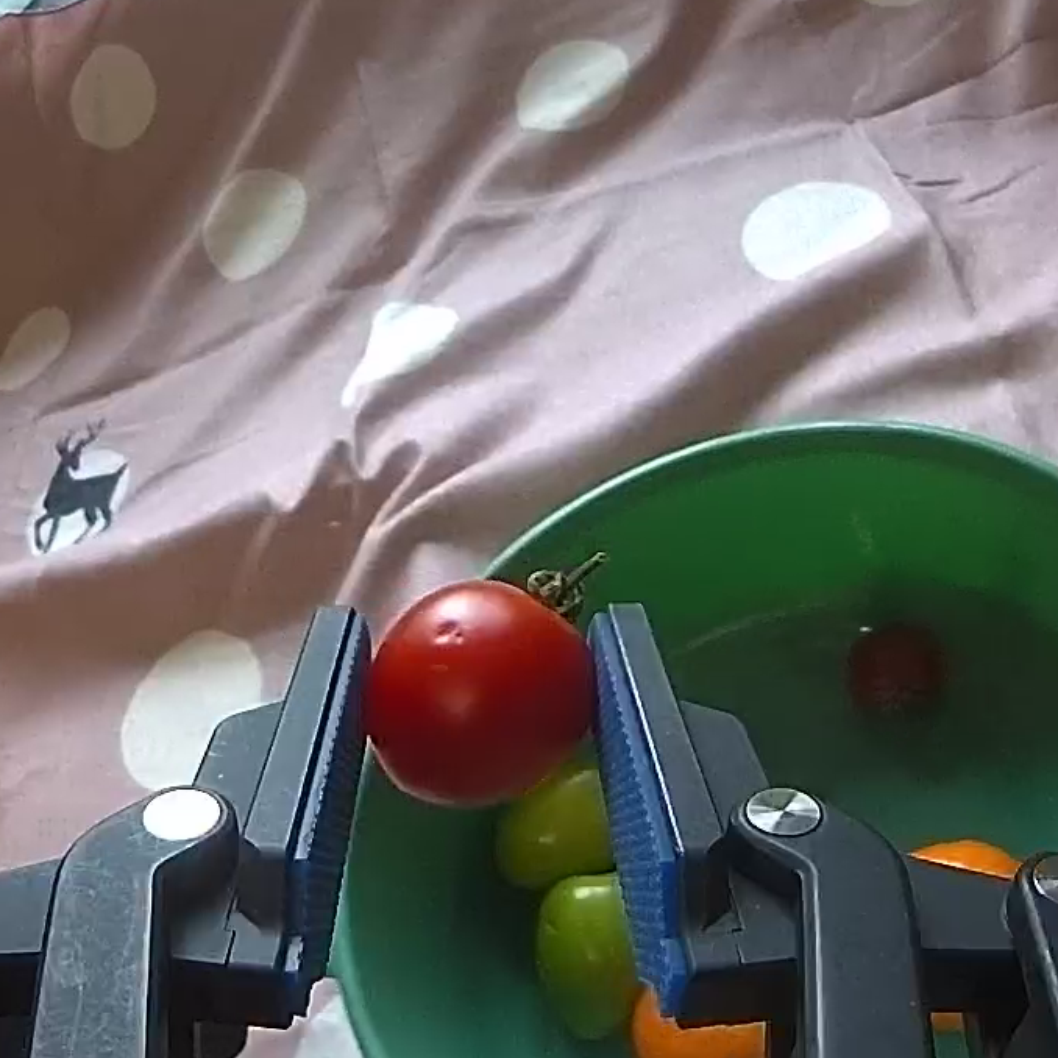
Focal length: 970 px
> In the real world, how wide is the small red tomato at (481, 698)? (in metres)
Around 0.030m
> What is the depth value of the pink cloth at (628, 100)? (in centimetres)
Around 49.6cm
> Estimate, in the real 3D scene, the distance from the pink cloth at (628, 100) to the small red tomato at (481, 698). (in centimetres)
Around 43.6cm
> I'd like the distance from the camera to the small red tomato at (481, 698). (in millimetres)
Around 111mm
